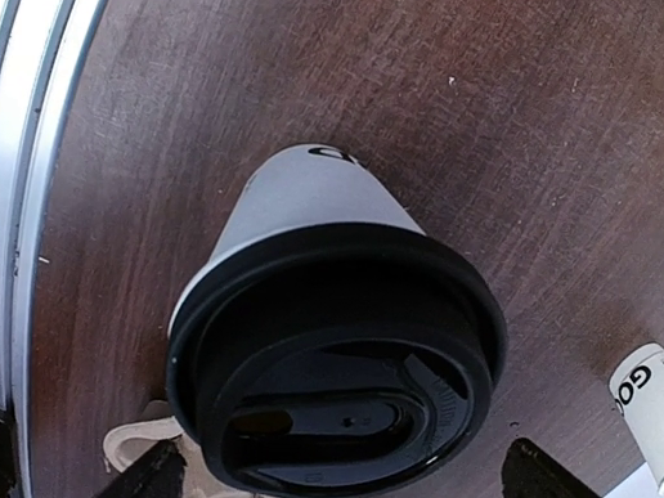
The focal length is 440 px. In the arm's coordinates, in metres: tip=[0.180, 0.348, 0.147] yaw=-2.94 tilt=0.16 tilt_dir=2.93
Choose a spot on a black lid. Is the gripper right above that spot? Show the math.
Black lid: pixel (335, 363)
Where the gripper would land: (340, 450)
Error right in the picture ≈ 0.000 m
Error up in the picture ≈ 0.029 m
Picture right, in the arm's axes = (cos(yaw), sin(yaw)) = (cos(-2.94), sin(-2.94)) = (-0.980, -0.200)
Picture up, in the arm's axes = (-sin(yaw), cos(yaw)) = (0.200, -0.980)
Move = error right × picture right + error up × picture up = 0.000 × (-0.980, -0.200) + 0.029 × (0.200, -0.980) = (0.006, -0.028) m
New position = tip + move = (0.180, 0.348) + (0.006, -0.028) = (0.186, 0.320) m
Distance to move = √(0.006² + (-0.028)²) = 0.029 m
Lined up (within 0.02 m)? 0.029 ≥ 0.02, so no
